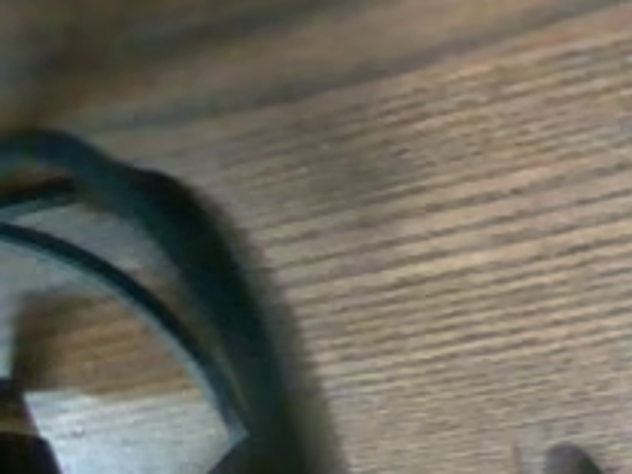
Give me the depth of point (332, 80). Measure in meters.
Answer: Its depth is about 0.127 m.
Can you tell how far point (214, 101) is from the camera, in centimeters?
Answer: About 13.2 cm.
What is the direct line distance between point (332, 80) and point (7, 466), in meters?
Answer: It comes to 0.073 m.
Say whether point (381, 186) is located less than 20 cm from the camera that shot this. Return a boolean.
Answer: True
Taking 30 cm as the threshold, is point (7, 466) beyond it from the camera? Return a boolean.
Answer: False
